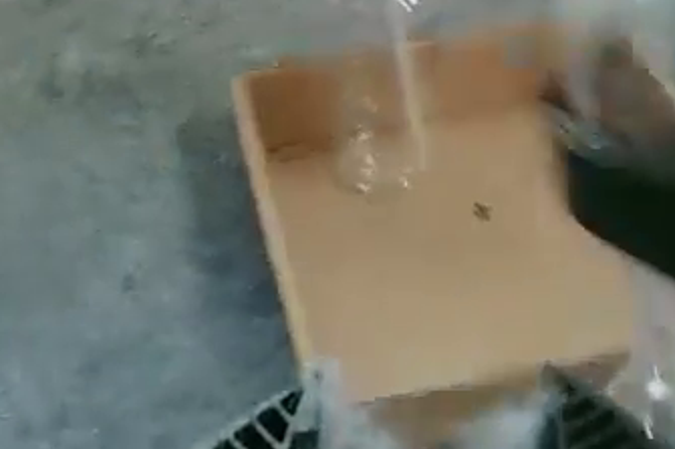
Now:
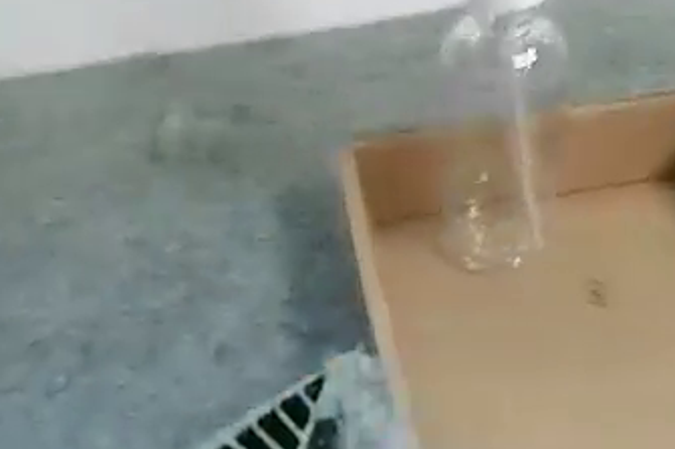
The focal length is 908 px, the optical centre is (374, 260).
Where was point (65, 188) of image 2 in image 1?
out of view
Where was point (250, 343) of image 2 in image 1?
[156, 273]
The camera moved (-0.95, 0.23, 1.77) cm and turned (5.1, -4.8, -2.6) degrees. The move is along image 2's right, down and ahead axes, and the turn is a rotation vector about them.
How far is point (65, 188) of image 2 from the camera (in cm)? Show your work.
In image 1: out of view, so can't triangulate
Depth by eye ≈ 38.9 cm
